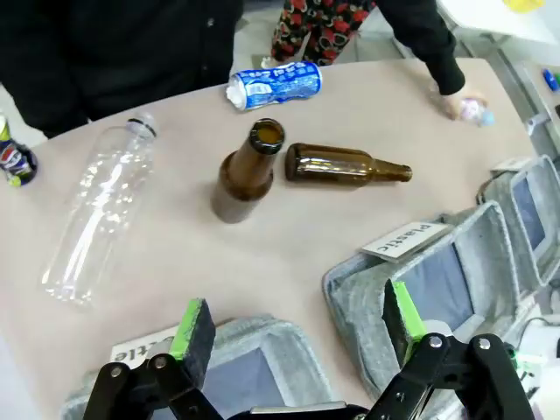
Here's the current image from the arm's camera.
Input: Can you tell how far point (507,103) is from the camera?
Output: about 0.68 meters
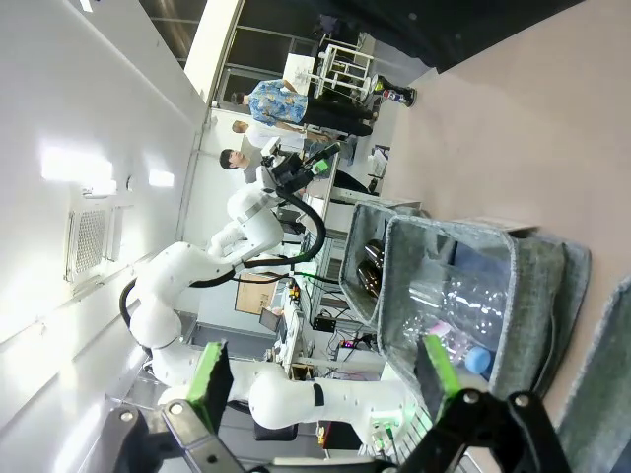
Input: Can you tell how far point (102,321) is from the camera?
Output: about 3.00 meters
